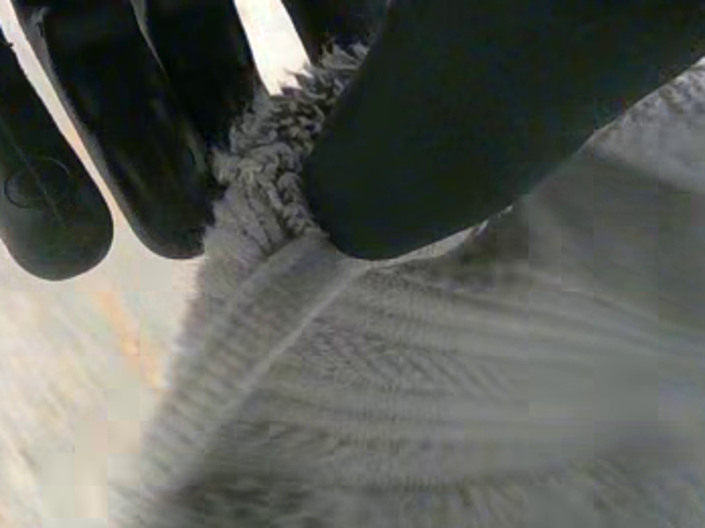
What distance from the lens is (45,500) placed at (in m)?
0.558

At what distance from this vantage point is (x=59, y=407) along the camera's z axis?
57.2cm

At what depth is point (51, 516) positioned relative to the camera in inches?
21.85

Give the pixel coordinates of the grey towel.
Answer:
(533, 482)

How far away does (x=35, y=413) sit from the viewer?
0.572m

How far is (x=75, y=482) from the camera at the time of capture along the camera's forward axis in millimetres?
559
